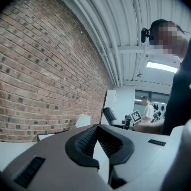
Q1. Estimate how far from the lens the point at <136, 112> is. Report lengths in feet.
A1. About 0.9 ft

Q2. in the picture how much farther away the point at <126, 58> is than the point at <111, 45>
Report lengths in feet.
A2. About 1.0 ft

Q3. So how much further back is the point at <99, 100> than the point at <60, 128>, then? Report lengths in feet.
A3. About 3.1 ft

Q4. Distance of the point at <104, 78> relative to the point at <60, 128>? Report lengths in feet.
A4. About 5.4 ft

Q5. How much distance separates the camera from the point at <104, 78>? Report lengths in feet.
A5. About 5.6 ft

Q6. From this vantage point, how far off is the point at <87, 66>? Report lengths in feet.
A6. About 3.2 ft

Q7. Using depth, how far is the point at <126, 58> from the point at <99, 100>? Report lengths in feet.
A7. About 5.6 ft

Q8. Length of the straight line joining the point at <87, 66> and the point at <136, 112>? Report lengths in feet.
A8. About 3.3 ft

